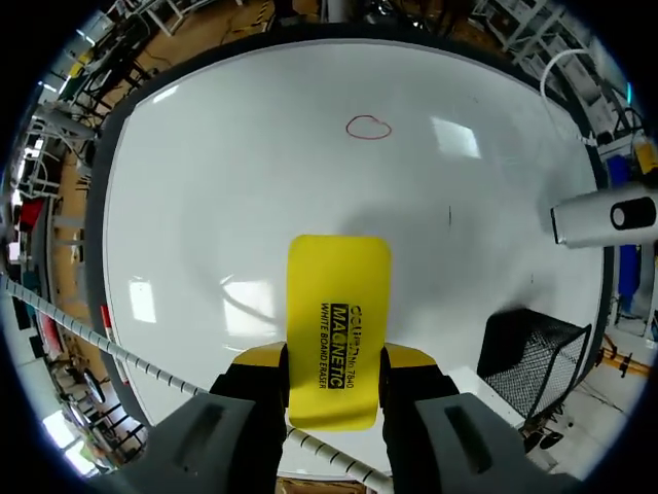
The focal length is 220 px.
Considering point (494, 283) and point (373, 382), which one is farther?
point (494, 283)

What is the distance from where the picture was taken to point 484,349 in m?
0.166

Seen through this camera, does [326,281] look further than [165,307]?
No

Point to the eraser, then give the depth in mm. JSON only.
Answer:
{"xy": [336, 327], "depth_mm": 91}

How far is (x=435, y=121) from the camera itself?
0.565ft

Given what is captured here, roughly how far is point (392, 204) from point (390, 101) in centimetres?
11.1

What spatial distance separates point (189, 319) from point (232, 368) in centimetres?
15.2

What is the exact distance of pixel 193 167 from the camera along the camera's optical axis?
7.07 inches

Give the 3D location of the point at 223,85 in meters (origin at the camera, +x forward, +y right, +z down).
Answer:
(0.180, -0.135, -0.202)

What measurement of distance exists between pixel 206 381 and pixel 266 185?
21.7 cm

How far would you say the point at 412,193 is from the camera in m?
0.173

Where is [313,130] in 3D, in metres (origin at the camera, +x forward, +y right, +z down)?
(0.176, -0.020, -0.112)

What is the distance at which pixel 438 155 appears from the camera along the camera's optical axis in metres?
0.172

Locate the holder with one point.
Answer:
(535, 355)

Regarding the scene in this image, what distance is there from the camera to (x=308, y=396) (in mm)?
88

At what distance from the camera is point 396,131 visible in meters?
0.173

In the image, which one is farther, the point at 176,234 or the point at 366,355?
the point at 176,234

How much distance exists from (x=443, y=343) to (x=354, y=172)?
17.5 centimetres

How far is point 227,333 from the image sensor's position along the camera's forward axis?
0.579 feet
